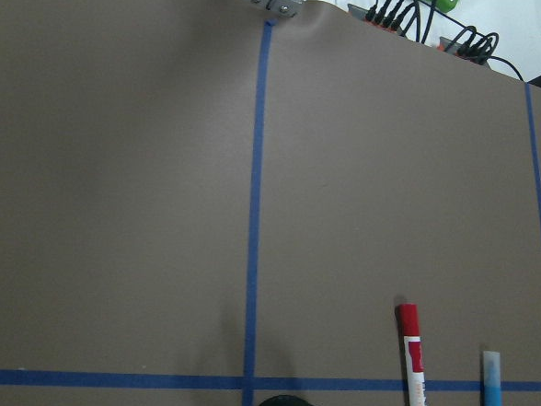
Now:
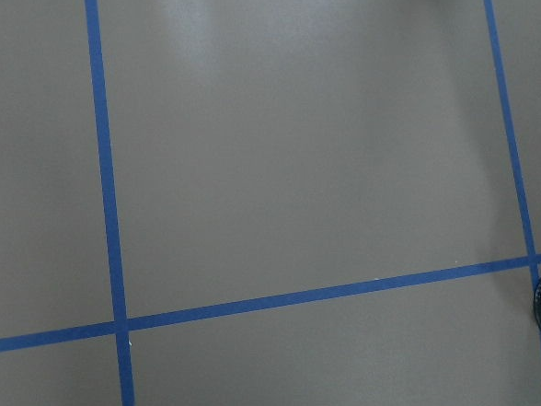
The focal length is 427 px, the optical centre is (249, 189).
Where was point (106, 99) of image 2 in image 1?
out of view
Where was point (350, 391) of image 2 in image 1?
out of view
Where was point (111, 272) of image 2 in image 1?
out of view
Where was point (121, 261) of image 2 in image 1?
out of view
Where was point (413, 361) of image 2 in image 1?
out of view
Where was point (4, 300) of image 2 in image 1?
out of view
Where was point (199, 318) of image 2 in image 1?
out of view
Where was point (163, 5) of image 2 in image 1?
out of view
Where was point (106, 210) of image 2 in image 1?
out of view
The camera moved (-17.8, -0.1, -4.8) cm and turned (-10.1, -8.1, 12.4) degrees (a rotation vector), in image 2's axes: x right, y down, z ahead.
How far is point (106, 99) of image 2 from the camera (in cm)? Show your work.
Match in image 1: out of view, so can't triangulate
Depth ≈ 36.0 cm
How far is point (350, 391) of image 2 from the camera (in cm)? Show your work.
Match in image 1: out of view, so can't triangulate
Depth ≈ 38.0 cm
